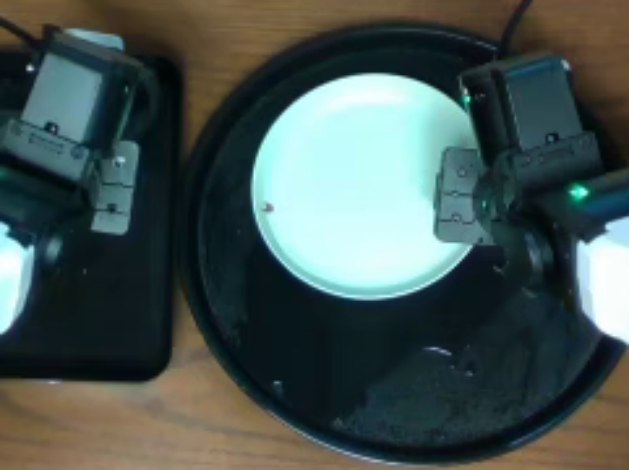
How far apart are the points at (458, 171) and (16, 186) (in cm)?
33.1
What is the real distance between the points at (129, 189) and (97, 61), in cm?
16.0
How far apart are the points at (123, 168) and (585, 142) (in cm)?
29.0
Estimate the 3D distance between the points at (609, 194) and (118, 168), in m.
0.31
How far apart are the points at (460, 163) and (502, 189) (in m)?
0.07
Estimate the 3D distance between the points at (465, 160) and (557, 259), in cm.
18.1
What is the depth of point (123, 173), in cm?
78.9
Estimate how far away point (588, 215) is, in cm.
62.0
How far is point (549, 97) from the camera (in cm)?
68.0
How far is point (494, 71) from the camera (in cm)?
69.0
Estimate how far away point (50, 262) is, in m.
0.62
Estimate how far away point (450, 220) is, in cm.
81.3
